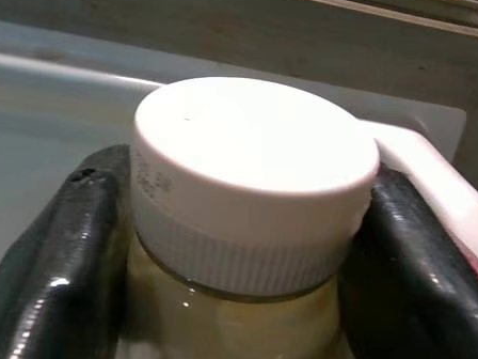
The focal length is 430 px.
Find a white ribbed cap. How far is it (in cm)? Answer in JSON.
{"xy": [253, 172], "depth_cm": 5.8}
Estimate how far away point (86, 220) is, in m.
0.064
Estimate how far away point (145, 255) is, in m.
0.067
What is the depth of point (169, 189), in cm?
5.8
